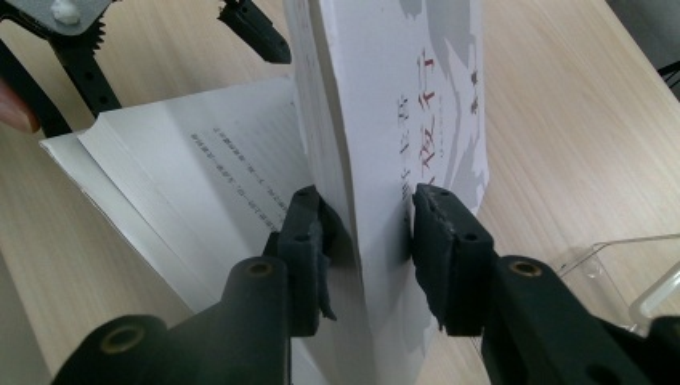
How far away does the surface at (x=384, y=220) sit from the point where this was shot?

9.6 cm.

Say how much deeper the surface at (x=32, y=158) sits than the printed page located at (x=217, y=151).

5.7 cm.

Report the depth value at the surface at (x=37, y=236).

21.9 cm.

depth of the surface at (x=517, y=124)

32.0 cm.

